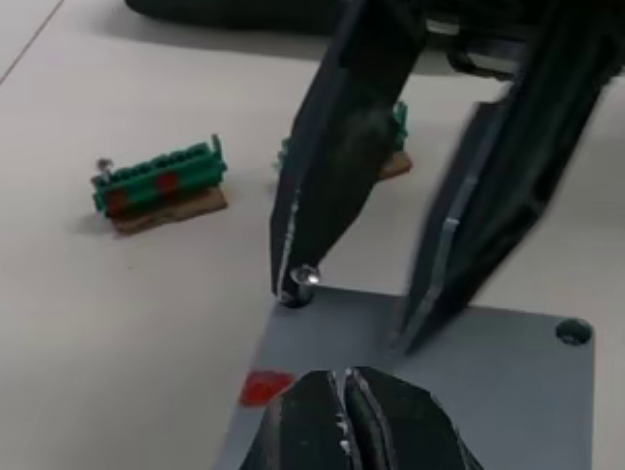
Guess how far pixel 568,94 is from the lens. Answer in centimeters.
Approximately 15.8 centimeters.
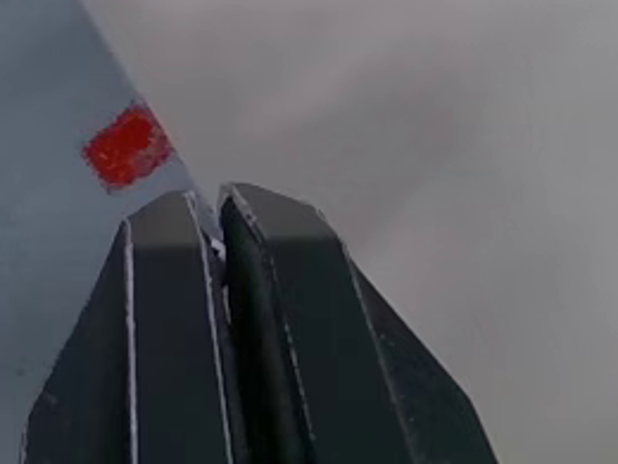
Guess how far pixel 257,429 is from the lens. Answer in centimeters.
Approximately 7.0 centimeters.
